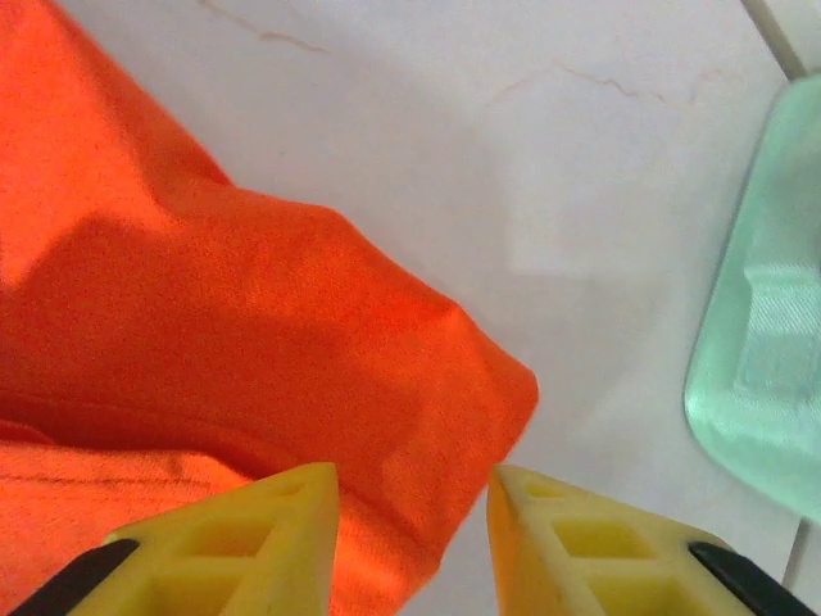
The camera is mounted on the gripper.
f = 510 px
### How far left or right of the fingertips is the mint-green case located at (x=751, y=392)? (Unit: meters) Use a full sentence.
The sideways correction needed to align the end effector with the mint-green case located at (x=751, y=392) is 0.165 meters to the right.

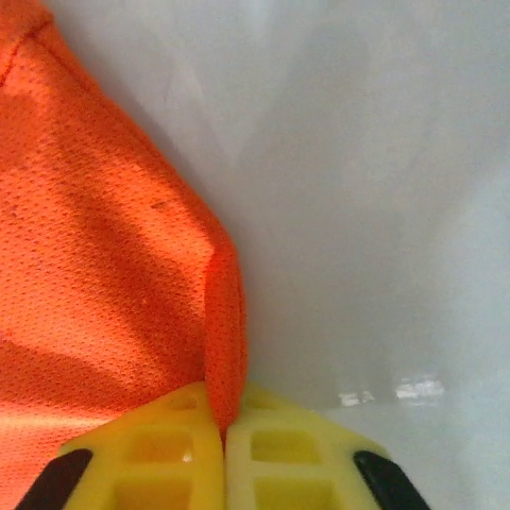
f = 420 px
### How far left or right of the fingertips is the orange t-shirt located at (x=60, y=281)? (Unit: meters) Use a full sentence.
The sideways correction needed to align the end effector with the orange t-shirt located at (x=60, y=281) is 0.033 meters to the left.

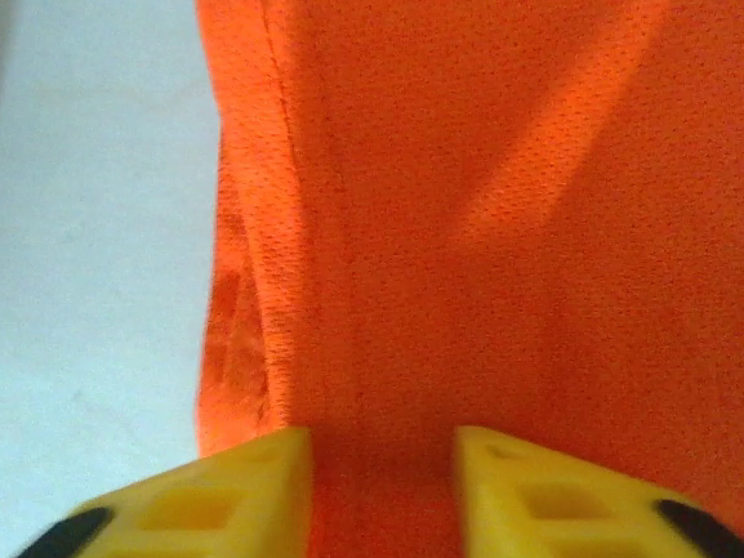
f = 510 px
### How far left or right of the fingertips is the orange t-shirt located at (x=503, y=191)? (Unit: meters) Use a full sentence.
The sideways correction needed to align the end effector with the orange t-shirt located at (x=503, y=191) is 0.021 meters to the right.

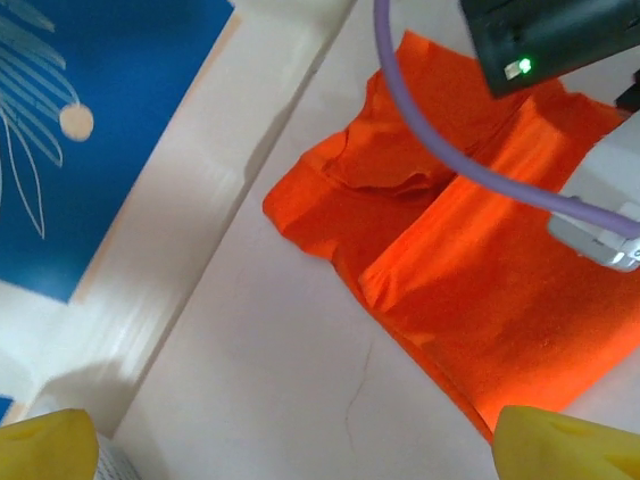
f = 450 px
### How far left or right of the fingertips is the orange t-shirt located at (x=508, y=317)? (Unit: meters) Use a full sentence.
The sideways correction needed to align the end effector with the orange t-shirt located at (x=508, y=317) is 0.156 meters to the right.

